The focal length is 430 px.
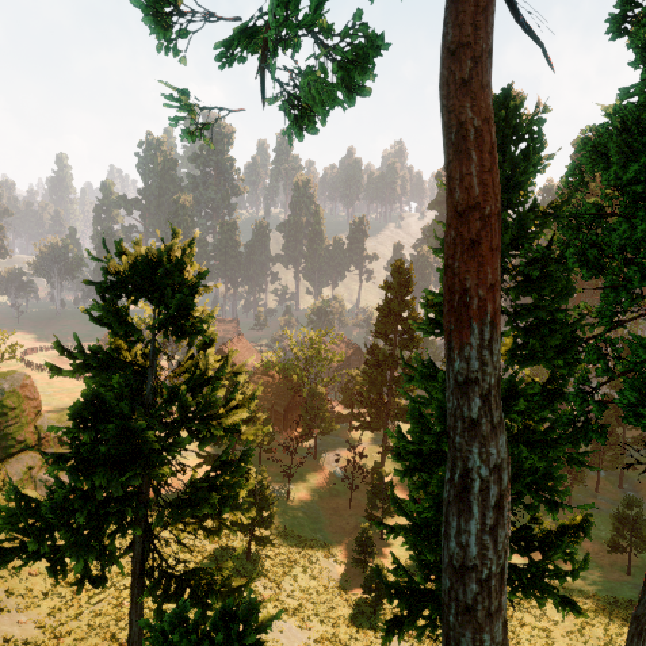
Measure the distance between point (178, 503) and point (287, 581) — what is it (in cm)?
1716

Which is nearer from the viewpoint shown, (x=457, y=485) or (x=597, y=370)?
(x=457, y=485)

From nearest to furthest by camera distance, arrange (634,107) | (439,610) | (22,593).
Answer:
(634,107)
(439,610)
(22,593)

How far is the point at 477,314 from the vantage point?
876 centimetres

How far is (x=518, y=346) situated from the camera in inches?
603

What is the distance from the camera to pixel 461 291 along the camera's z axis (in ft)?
29.1

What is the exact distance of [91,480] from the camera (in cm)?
1344

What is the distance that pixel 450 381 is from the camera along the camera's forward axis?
29.9ft

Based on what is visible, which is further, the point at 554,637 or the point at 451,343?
the point at 554,637

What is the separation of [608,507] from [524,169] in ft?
144

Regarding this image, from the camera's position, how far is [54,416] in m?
42.9

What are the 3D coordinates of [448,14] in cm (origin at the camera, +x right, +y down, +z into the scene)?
(281, -686, 924)

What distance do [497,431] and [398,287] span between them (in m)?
36.4

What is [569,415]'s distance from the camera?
46.7ft

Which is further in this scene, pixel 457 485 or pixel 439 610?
pixel 439 610

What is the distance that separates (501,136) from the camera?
14.3 metres

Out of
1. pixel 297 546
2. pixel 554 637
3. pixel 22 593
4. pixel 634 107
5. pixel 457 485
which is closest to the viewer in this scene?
pixel 457 485

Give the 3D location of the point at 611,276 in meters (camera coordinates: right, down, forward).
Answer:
(9.79, -1.57, 14.29)

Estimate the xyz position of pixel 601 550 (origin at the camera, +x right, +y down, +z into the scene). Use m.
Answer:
(23.64, 19.17, 36.70)

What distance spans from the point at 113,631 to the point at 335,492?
2776 centimetres

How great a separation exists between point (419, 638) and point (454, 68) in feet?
55.1

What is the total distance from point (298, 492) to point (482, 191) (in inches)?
1612

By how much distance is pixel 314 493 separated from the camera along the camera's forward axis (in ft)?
146
